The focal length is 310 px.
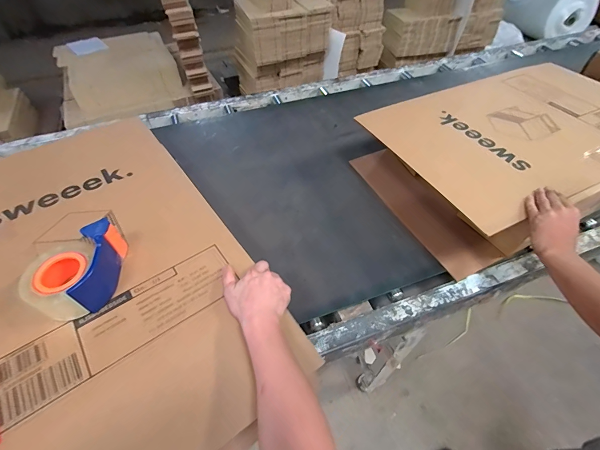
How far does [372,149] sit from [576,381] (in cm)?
136.8

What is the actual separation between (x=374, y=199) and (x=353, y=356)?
832 millimetres

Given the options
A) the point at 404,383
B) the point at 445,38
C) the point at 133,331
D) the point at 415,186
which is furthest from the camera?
the point at 445,38

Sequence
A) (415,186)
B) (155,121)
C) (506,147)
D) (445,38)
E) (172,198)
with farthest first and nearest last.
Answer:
(445,38) > (155,121) > (415,186) > (506,147) > (172,198)

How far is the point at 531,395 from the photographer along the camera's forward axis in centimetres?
135.0

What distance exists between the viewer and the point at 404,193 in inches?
35.58

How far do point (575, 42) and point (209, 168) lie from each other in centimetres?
192.5

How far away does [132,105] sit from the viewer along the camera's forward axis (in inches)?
75.35

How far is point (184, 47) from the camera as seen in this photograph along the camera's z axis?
1765mm

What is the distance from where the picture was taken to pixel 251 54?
71.14 inches

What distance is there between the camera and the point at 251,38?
5.734ft

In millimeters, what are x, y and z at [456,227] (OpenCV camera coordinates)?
(410, 5, 822)

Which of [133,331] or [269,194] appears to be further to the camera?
[269,194]

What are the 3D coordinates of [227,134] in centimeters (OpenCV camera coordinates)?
(-24.4, -30.5, 106.5)

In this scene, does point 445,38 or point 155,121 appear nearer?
point 155,121

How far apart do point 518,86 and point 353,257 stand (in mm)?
773

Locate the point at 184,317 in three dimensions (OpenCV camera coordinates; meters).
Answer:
(-0.185, 0.147, 0.501)

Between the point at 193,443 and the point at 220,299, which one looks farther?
the point at 220,299

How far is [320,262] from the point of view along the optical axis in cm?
75.1

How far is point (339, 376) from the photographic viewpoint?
1374mm

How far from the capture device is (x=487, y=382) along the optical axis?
4.486 ft

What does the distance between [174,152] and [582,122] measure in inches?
44.34

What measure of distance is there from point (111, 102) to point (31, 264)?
1752 mm
